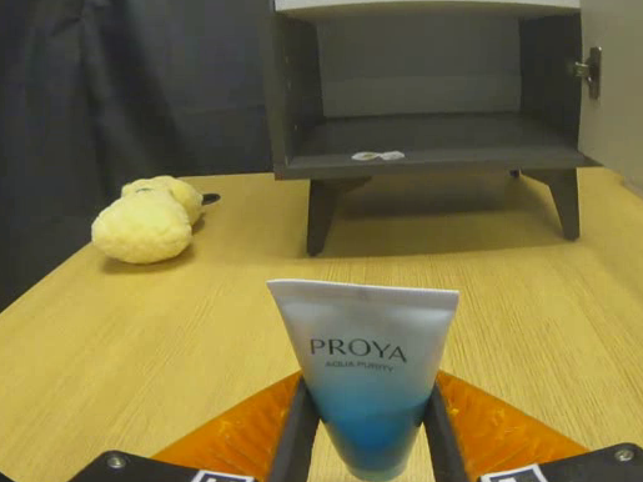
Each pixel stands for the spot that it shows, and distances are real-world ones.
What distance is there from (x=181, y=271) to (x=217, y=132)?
533mm

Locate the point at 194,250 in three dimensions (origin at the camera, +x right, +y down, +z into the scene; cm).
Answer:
(-17.1, 1.7, 53.2)

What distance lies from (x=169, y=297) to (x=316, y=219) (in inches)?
7.95

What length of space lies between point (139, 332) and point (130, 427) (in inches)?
5.19

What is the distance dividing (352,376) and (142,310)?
37.2 centimetres

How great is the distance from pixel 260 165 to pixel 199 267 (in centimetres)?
49.0

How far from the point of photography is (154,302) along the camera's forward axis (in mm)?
430

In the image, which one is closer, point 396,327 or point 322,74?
point 396,327

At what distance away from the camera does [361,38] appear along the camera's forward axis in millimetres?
553

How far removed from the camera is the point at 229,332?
0.376 meters

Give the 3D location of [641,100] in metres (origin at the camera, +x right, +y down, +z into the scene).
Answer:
(0.259, -0.127, 0.239)

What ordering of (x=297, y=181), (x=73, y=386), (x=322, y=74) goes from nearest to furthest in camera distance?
(x=73, y=386)
(x=322, y=74)
(x=297, y=181)

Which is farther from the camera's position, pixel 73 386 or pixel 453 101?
pixel 453 101

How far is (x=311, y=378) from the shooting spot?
120 millimetres

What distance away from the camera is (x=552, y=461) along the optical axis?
2.68 inches

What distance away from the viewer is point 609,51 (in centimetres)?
26.5

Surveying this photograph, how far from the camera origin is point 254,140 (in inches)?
35.41

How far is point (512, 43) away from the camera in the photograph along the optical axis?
514 mm

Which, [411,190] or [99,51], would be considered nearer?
[411,190]

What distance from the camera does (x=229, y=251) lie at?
519mm

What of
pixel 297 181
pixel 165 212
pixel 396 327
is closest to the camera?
pixel 396 327

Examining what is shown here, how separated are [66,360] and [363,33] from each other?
0.636m

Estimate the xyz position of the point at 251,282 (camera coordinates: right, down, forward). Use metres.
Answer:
(-0.078, 0.054, 0.450)
